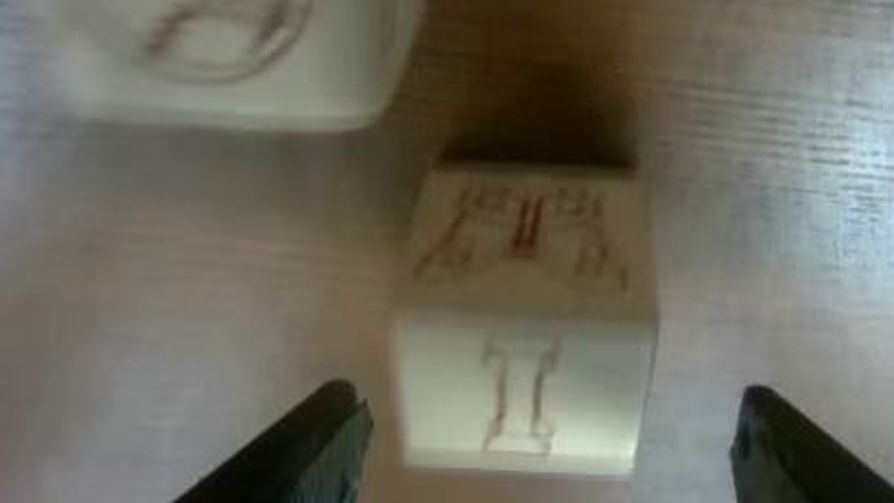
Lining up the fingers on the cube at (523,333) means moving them 2 mm left and 19 mm up.
